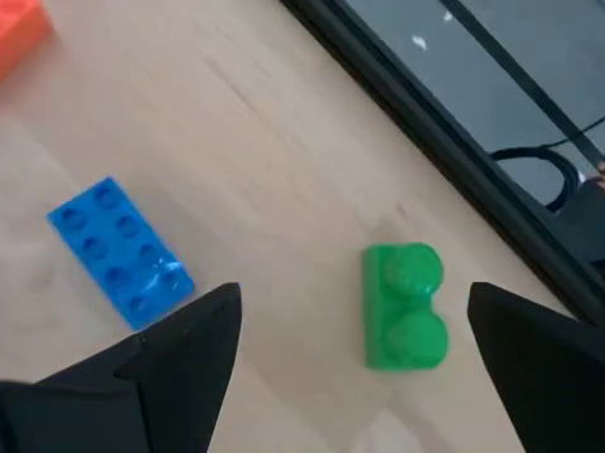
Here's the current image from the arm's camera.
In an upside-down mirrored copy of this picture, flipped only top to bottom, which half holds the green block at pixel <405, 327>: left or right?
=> right
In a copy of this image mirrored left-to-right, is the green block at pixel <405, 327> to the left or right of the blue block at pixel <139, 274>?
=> left
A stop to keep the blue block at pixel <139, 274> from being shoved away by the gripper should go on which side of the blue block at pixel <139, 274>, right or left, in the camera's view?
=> left
